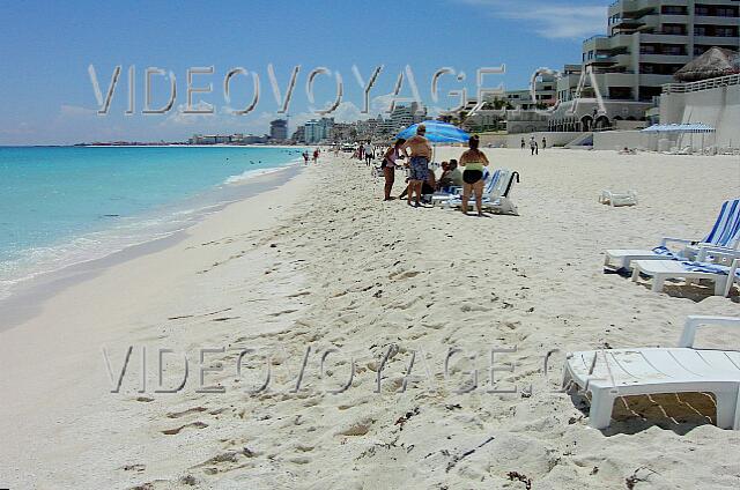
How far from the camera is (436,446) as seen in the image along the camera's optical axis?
9.95 ft

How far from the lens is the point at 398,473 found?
2.90 m

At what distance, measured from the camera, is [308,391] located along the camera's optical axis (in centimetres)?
413

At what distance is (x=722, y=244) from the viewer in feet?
21.4

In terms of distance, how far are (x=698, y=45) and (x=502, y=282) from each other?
221ft

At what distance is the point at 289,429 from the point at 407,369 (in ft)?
2.89

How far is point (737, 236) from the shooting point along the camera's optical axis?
20.7 ft

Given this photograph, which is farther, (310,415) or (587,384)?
(310,415)

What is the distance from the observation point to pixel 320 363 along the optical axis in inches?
180

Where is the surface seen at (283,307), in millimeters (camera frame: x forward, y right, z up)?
(6160, -805, -589)

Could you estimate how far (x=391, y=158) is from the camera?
574 inches

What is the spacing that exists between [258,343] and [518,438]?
270 cm

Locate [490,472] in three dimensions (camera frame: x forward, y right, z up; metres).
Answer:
(2.77, 0.51, -0.96)

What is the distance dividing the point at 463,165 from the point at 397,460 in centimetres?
811

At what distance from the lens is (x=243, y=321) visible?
588cm

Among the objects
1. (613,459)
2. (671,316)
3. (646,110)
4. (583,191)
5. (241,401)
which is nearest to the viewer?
(613,459)

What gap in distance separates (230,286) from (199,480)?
4.64 meters

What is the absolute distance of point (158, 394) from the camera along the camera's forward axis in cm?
435

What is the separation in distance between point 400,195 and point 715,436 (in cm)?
1134

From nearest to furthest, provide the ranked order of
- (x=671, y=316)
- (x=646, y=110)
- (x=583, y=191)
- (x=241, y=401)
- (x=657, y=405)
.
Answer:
(x=657, y=405), (x=241, y=401), (x=671, y=316), (x=583, y=191), (x=646, y=110)

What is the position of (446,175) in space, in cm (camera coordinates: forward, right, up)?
(1335, 156, 142)

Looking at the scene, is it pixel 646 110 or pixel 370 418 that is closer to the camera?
pixel 370 418
